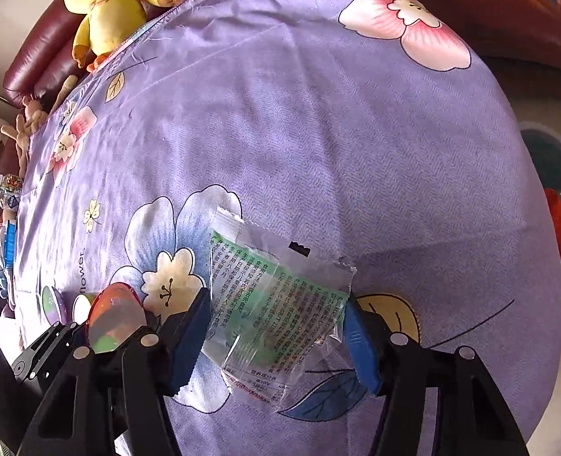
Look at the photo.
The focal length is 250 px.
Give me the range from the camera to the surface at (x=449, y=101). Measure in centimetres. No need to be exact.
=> I'd estimate 12 centimetres.
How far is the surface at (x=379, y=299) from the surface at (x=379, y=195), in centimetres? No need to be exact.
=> About 6 centimetres, straight-line.
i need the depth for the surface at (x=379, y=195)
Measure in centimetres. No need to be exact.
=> The surface at (x=379, y=195) sits about 13 centimetres away.
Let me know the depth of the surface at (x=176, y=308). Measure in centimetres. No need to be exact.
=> Approximately 16 centimetres.
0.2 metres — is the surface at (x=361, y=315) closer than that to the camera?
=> yep
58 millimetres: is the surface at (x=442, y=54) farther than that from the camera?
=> yep
